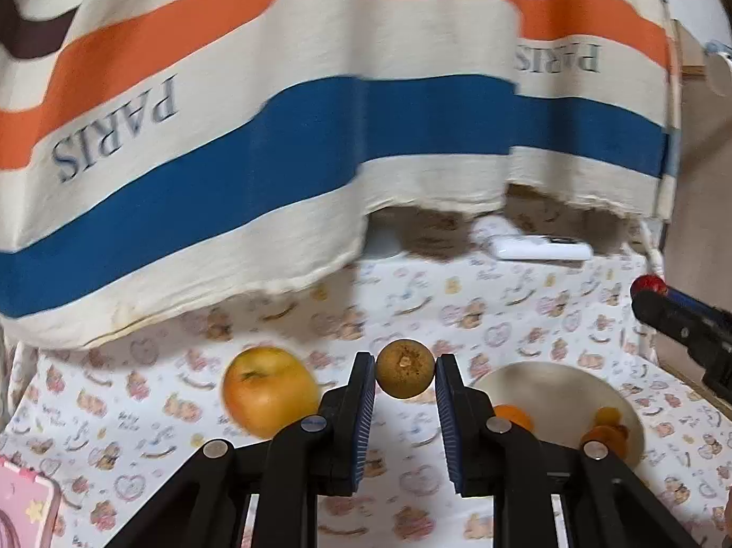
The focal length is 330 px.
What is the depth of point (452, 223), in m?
0.42
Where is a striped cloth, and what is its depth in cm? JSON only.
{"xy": [297, 110], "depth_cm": 15.5}
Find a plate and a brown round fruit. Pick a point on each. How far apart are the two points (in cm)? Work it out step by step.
Plate: pixel (552, 385), depth: about 34.2 cm
Brown round fruit: pixel (406, 368), depth: about 11.6 cm
Difference in the image plane: about 20.1 cm
Depth difference = 34.2 - 11.6 = 22.6 cm
Straight-line distance = sqrt(difference in the image plane^2 + depth difference^2) = sqrt(20.1^2 + 22.6^2) = 30.2 cm
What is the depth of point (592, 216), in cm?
41.9
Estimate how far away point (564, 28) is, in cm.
25.0
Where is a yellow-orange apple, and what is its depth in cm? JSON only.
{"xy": [269, 391], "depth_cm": 23.4}
